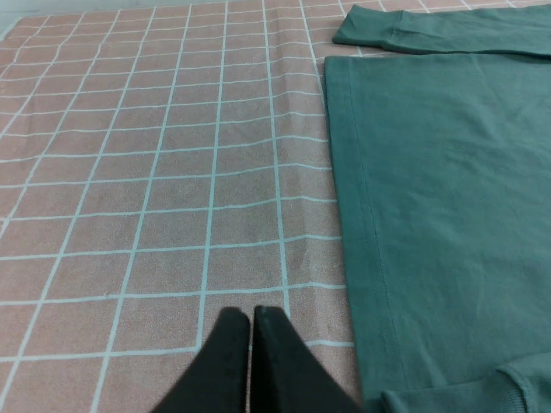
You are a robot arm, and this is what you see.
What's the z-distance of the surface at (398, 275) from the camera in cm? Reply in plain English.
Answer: Depth: 30.3 centimetres.
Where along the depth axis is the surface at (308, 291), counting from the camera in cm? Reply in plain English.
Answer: 29.7 centimetres.
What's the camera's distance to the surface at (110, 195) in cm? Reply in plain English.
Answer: 37.7 centimetres from the camera.
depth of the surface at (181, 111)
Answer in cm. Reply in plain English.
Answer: 47.3 centimetres.
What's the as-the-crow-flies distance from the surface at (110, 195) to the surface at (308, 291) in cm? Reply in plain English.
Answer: I get 16.9 centimetres.
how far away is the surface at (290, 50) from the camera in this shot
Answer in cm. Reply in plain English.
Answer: It's about 57.0 centimetres away.
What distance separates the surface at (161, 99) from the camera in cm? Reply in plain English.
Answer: 49.4 centimetres or so.
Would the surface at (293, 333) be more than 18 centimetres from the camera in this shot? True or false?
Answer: false
